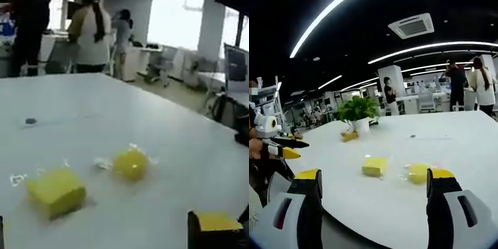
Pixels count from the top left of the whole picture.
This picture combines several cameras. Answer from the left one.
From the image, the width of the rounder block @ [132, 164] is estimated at 7.5 cm.
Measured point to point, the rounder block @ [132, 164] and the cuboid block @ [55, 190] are 18.1 cm apart.
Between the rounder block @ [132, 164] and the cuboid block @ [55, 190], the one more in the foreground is the cuboid block.
